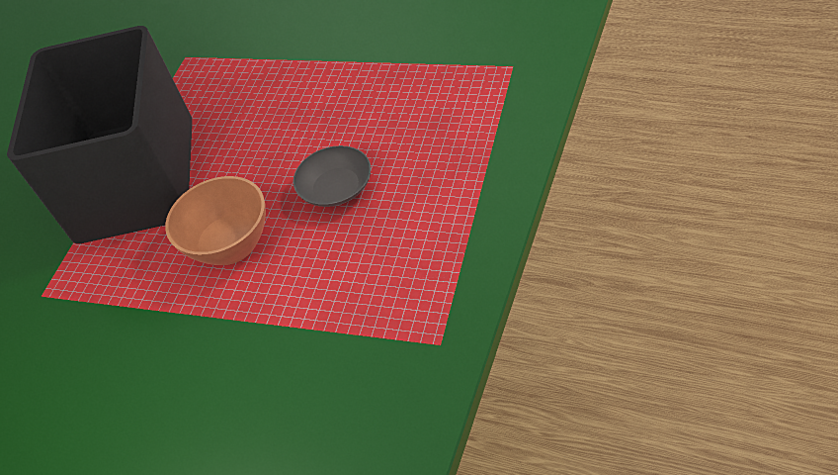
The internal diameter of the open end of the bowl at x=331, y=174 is 4 inches.
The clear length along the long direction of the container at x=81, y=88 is 8 inches.
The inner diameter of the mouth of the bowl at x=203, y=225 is 4 inches.
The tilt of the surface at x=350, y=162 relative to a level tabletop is 37°.
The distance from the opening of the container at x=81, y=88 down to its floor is 6 inches.
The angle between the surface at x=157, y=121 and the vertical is 0°.
